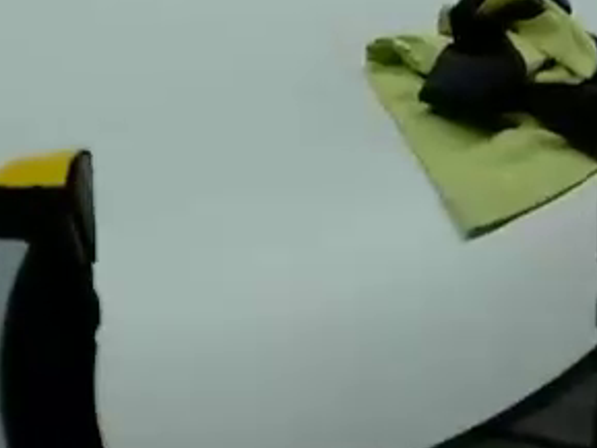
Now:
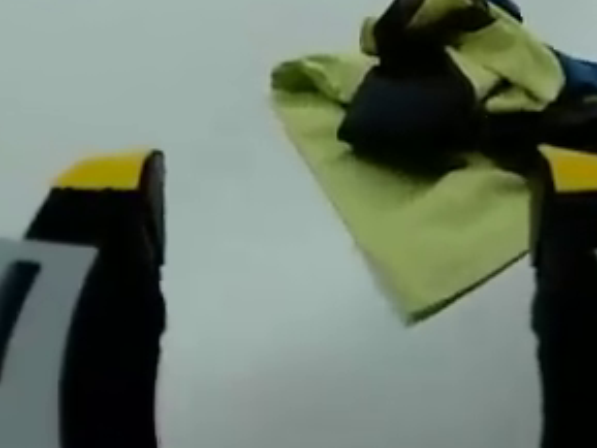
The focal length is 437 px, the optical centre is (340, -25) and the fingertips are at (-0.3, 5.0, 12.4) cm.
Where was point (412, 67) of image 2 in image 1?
[479, 45]
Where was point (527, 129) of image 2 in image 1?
[568, 98]
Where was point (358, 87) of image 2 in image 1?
[436, 61]
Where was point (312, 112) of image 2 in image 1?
[399, 80]
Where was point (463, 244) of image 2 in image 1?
[515, 181]
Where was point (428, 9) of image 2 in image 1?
[492, 0]
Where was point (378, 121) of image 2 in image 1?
[451, 87]
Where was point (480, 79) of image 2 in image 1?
[531, 57]
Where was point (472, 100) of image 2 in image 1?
[524, 73]
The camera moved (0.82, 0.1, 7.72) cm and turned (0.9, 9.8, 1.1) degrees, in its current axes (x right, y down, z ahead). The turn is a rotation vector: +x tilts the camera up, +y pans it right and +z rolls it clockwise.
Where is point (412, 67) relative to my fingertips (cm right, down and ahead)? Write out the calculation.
In image 1: (479, 45)
Lens distortion: too large to triangulate
Depth by eye: about 28.3 cm
Right of the camera = (x - centre x) * depth / focal length = (412 - 340) * 28.3 / 437 = 4.7 cm
Down from the camera = (y - centre y) * depth / focal length = (67 - (-25)) * 28.3 / 437 = 6.0 cm
From the fingertips = (right, down, depth) - fingertips = (4.7, 6.0, 28.3) - (-0.3, 5.0, 12.4) = (5.0, 1.0, 15.9) cm
Between the fingers? no
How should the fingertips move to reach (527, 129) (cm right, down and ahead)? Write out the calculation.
In image 1: (568, 98)
Lens distortion: too large to triangulate
Depth by eye: about 24.2 cm
Right of the camera: about 11.6 cm
Down from the camera: about 9.6 cm
From the fingertips = (right, down, depth) - fingertips = (11.6, 9.6, 24.2) - (-0.3, 5.0, 12.4) = (11.9, 4.6, 11.8) cm
Between the fingers? no
